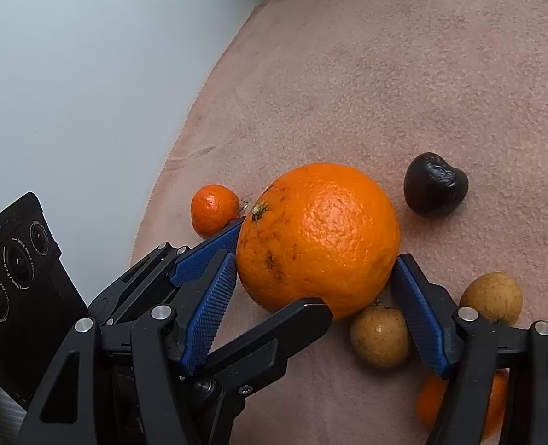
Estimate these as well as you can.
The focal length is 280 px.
Q: Give the 3D distance separating the point at (76, 163) and the point at (272, 343). Don't use digits.
A: Twenty-eight centimetres.
Q: which is deeper the point at (538, 266) or the point at (91, 61)
A: The point at (91, 61).
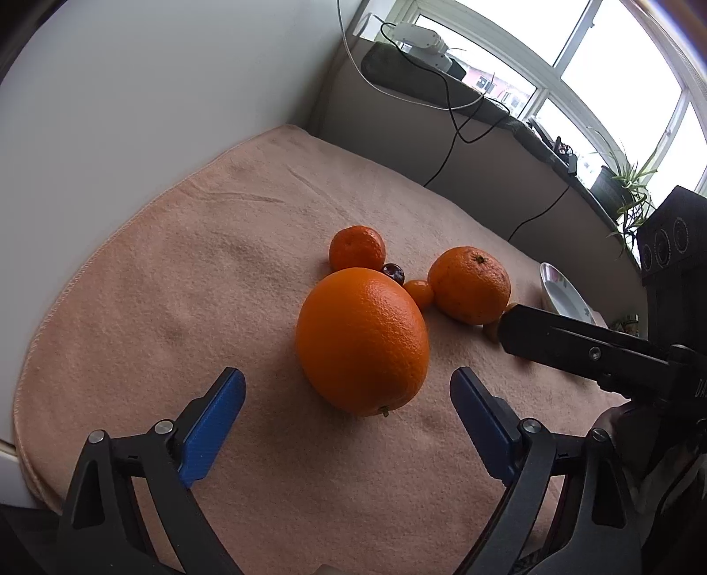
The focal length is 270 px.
Q: Give the 3D distance separating the point at (469, 143) and the point at (369, 154). Don't use digits.
A: Twenty centimetres.
Q: which is deeper the point at (130, 253) or the point at (469, 143)
A: The point at (469, 143).
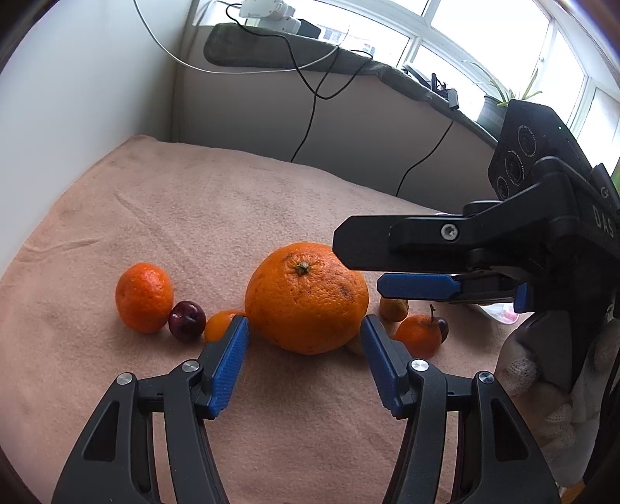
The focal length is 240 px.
Q: Give the 3D distance separating the point at (382, 200) and the point at (310, 445). Don't use digits.
A: Thirty-one centimetres.
Q: which is deeper the point at (347, 301) or the point at (176, 273)
A: The point at (176, 273).
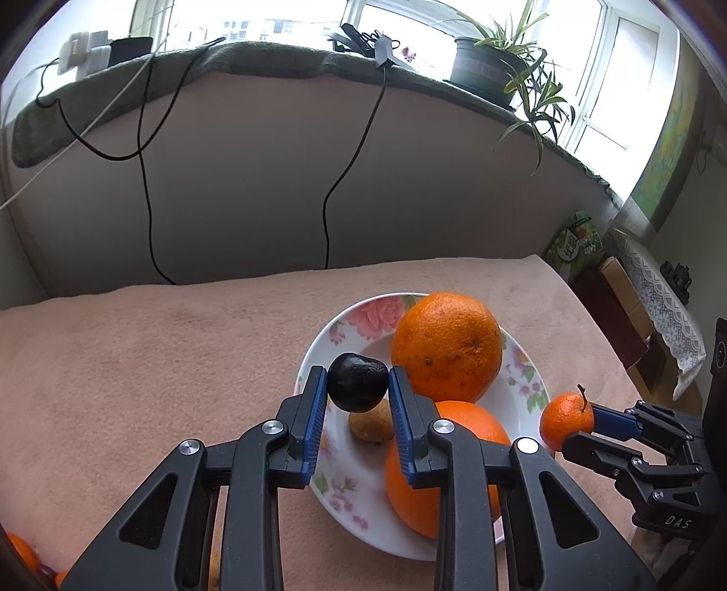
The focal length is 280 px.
Q: Give the 3D distance separating the point at (176, 435) and the point at (466, 376). Don't use digits.
A: Seventeen centimetres.
Q: which is deeper the point at (271, 319) or the point at (167, 418)
A: The point at (271, 319).
